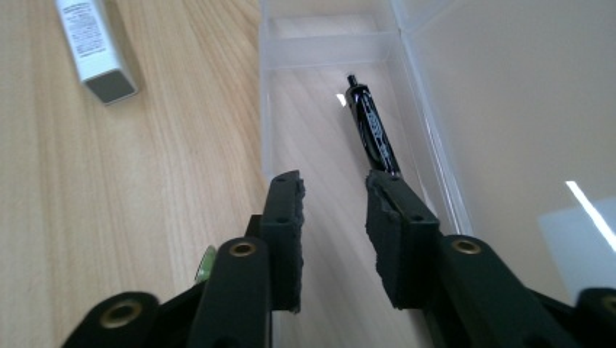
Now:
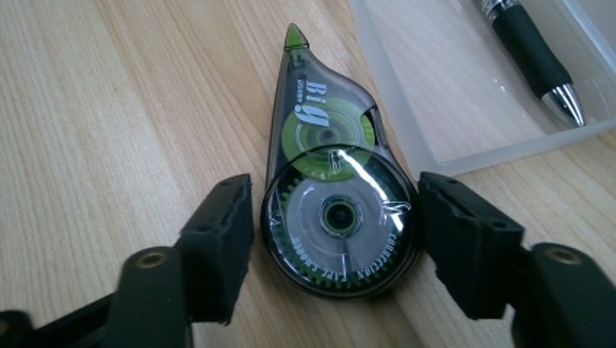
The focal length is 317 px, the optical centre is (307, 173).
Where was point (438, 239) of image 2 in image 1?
on the gripper
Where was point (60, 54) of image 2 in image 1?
out of view
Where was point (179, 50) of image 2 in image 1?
[105, 247]
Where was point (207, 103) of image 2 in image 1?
hidden
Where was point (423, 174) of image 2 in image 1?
on the gripper
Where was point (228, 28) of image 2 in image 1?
[159, 225]
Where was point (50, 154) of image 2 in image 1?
out of view
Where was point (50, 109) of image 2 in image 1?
out of view
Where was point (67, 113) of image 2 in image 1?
out of view
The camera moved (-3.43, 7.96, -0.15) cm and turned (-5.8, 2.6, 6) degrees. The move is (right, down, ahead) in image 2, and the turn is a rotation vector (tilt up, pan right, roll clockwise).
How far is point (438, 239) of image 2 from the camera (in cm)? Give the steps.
Same point in image 1: it moves with the camera, so can't triangulate
Depth ≈ 8.1 cm
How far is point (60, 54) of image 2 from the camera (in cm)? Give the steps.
Same point in image 1: out of view, so can't triangulate
Depth ≈ 13.3 cm
